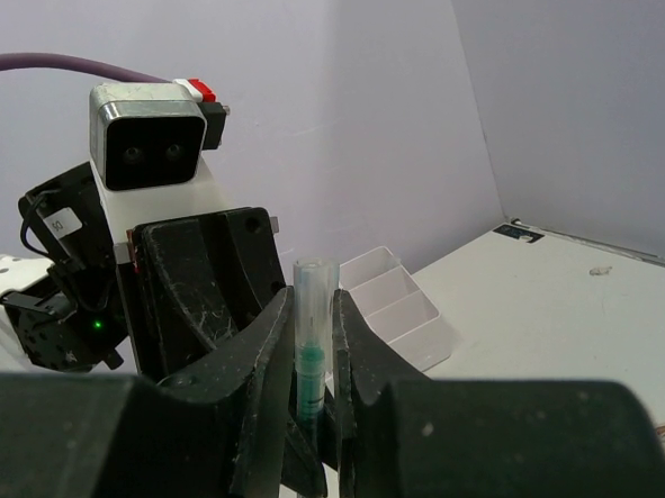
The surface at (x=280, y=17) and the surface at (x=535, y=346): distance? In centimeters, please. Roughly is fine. About 63 cm apart.
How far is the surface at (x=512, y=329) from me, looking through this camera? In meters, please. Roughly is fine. It's 0.62 m away.
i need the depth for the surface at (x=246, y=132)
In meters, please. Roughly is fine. The surface at (x=246, y=132) sits about 0.74 m away.
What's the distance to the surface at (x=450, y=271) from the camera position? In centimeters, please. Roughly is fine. 82 cm from the camera.
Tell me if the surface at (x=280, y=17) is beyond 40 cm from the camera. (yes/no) yes
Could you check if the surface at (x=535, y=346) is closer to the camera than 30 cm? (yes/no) no
